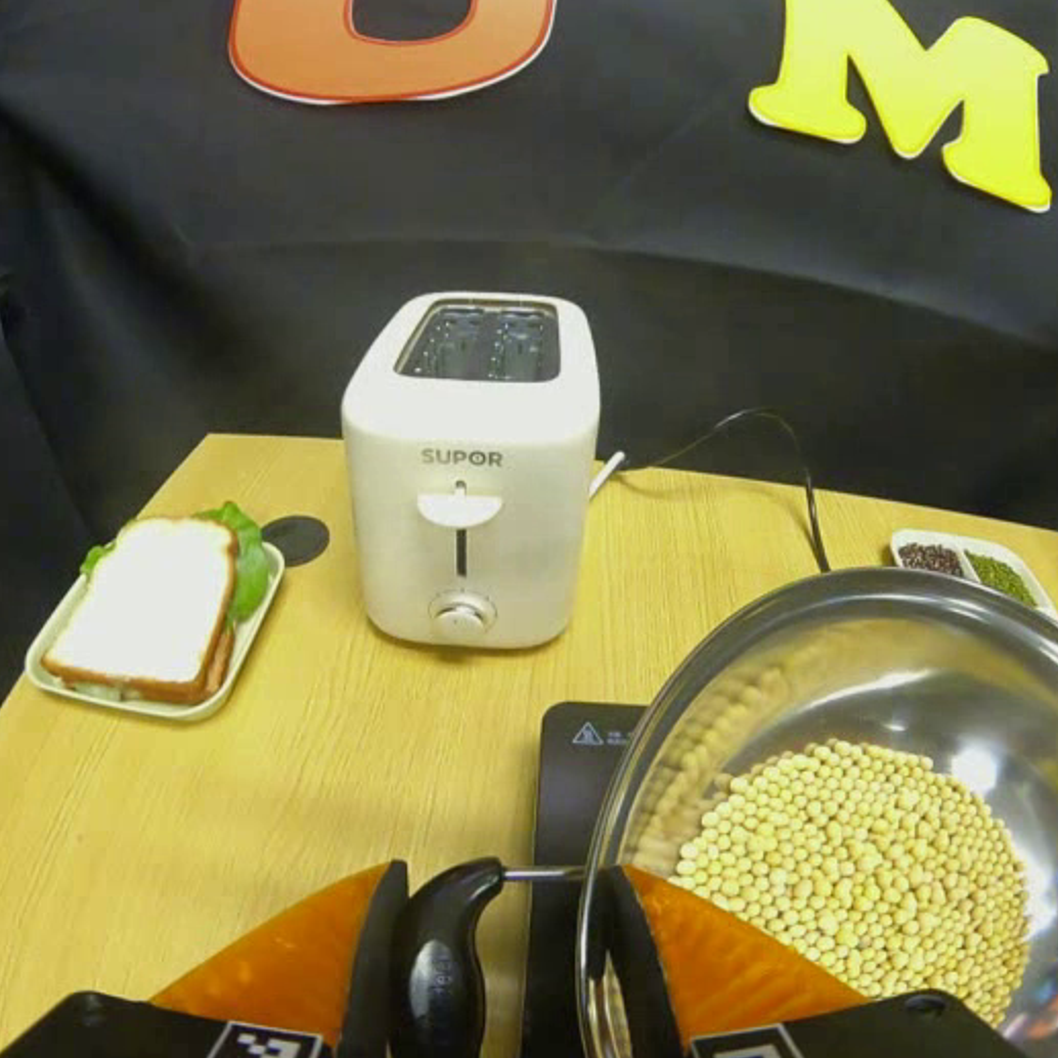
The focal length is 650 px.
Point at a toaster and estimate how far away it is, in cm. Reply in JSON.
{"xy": [471, 465], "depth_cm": 26.0}
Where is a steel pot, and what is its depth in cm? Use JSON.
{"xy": [1024, 709], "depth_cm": 21.6}
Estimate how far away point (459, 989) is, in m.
0.11
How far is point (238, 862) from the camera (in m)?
0.24
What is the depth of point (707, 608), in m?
0.39
